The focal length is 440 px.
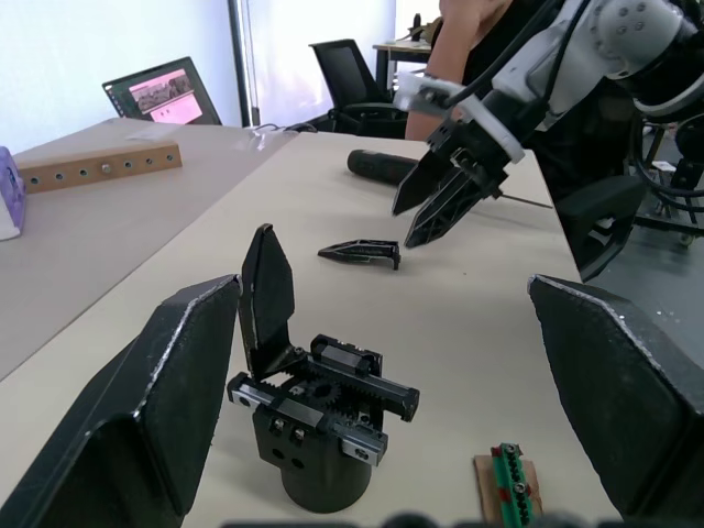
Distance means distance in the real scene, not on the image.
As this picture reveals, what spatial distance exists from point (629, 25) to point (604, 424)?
31.3 centimetres

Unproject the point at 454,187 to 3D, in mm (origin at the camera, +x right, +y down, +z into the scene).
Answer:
(84, -59, 352)

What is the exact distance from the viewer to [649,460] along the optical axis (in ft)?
0.21

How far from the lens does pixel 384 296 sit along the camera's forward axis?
35.4cm

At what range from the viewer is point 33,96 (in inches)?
30.19

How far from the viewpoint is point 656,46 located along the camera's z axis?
0.29 metres

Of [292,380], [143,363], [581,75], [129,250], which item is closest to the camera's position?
[143,363]

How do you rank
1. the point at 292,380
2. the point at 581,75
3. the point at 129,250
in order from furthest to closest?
the point at 129,250 > the point at 581,75 > the point at 292,380

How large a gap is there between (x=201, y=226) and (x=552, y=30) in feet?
1.20

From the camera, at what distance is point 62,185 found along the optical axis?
0.53 metres

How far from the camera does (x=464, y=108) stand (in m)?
0.33

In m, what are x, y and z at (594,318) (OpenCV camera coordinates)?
(0.043, 0.010, 0.076)

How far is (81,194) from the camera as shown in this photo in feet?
1.75

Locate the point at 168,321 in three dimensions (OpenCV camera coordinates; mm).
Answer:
(-30, 10, 73)

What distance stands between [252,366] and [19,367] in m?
0.21

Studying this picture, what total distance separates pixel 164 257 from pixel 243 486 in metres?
0.26

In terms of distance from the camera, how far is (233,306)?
3.69 inches

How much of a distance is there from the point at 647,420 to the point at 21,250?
1.677ft

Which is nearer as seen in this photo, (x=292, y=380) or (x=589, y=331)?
(x=589, y=331)

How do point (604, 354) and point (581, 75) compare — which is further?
point (581, 75)

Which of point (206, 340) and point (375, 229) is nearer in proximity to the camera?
point (206, 340)

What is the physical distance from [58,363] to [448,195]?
313 millimetres

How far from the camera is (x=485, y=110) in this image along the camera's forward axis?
0.32 m
